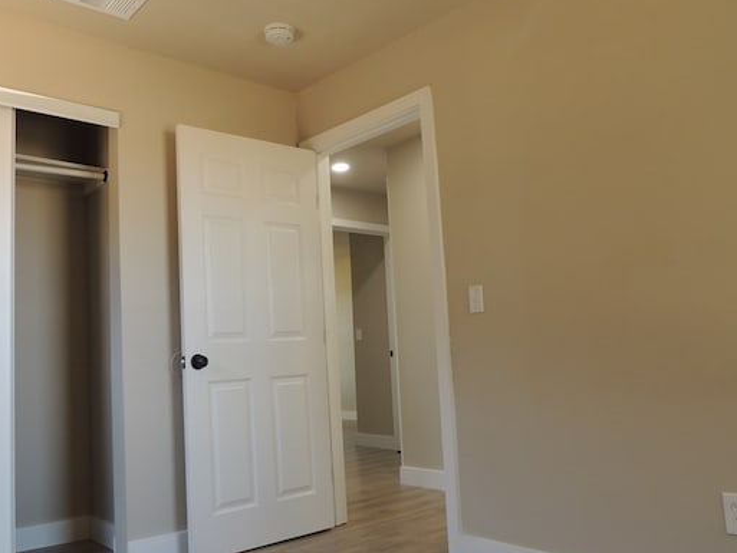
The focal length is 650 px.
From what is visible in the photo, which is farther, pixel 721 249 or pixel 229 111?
pixel 229 111

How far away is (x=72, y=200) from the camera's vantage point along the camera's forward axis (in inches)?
145

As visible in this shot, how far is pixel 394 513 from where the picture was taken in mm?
3840

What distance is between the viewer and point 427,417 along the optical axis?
4.68 metres

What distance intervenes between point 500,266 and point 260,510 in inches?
67.3

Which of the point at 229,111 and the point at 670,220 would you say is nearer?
the point at 670,220

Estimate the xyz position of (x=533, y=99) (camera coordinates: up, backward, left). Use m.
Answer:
(0.74, -2.76, -0.69)

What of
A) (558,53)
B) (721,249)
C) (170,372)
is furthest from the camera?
(170,372)

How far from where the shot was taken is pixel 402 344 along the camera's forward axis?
490cm

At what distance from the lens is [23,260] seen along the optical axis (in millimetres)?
3497

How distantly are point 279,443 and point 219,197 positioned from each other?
1.32 m

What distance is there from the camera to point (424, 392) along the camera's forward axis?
4741 millimetres

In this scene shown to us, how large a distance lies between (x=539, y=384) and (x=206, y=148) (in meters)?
1.99

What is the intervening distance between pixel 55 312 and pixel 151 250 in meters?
0.84

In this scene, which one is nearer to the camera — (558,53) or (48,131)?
(558,53)

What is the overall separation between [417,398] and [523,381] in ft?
6.94

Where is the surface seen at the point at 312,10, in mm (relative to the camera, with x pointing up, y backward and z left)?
(1226, -3013, 261)

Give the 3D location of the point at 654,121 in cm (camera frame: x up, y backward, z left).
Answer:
(56, -240, -102)

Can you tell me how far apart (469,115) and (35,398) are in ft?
8.91

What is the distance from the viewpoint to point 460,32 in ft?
10.0

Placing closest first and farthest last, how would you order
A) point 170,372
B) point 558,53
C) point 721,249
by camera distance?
1. point 721,249
2. point 558,53
3. point 170,372

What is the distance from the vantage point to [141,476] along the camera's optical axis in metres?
3.03

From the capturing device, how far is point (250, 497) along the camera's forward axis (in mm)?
3218
